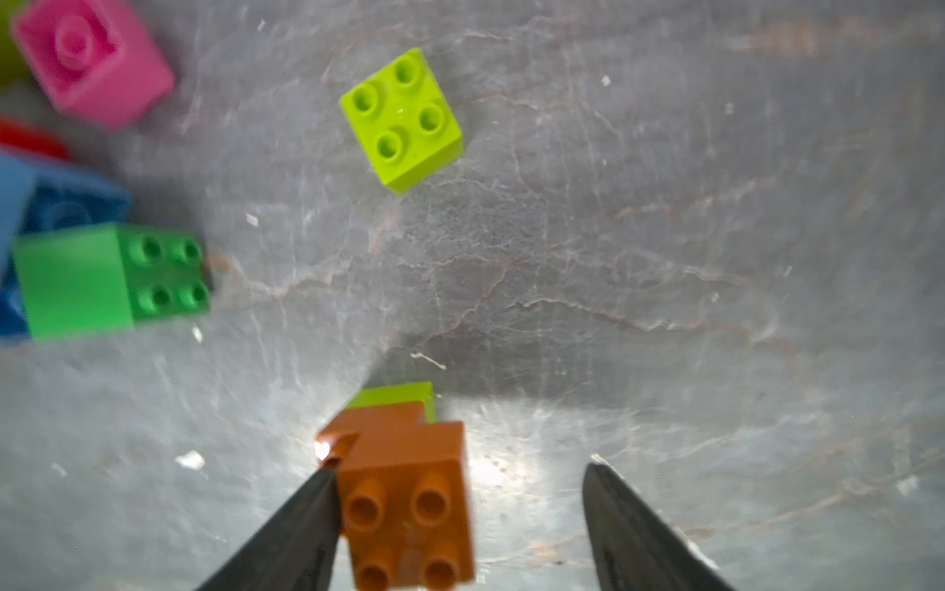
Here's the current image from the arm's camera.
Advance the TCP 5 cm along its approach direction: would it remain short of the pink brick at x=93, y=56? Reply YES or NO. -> YES
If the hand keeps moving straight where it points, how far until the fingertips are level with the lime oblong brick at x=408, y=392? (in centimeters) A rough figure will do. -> Along the tool axis, the lime oblong brick at x=408, y=392 sits beyond the tool tip by 4 cm.
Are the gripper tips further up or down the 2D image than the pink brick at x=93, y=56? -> In the 2D image, the gripper tips appear further down.
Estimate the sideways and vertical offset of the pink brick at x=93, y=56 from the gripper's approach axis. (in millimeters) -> The alignment correction needed for the pink brick at x=93, y=56 in the end effector's frame is 132 mm to the left and 106 mm up.
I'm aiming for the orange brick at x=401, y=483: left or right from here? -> Horizontally, the orange brick at x=401, y=483 is offset from the gripper to the left.
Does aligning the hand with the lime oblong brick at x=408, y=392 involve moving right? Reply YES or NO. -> NO
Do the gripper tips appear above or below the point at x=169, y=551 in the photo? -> In the photo, the gripper tips are above the point at x=169, y=551.
